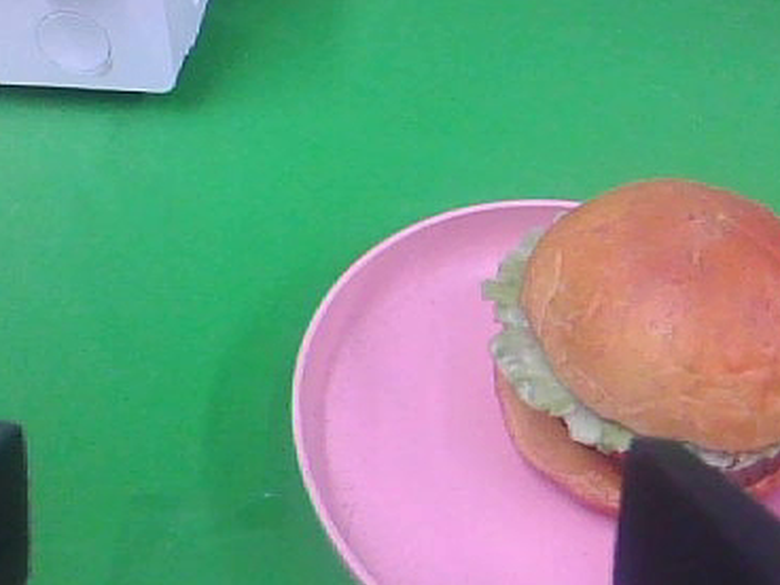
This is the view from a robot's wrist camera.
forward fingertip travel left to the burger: 19 cm.
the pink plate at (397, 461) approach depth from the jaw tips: 24 cm.
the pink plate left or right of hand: Right.
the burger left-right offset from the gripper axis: Right by 11 cm.
